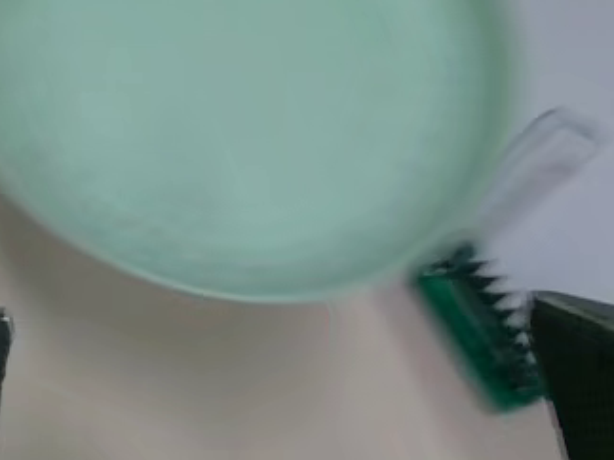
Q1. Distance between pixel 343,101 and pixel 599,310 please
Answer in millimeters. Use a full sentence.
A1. Measured in 3D, the distance from pixel 343,101 to pixel 599,310 is 190 mm.

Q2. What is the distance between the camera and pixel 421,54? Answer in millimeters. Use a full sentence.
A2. Pixel 421,54 appears at a camera distance of 290 mm.

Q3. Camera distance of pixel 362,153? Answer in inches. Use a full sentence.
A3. Relative to the camera, pixel 362,153 sits at a depth of 10.7 in.

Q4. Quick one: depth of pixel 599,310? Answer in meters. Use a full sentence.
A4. Pixel 599,310 sits 0.095 m from the camera.

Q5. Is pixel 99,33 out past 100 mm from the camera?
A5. yes

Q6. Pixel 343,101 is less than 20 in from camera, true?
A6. yes

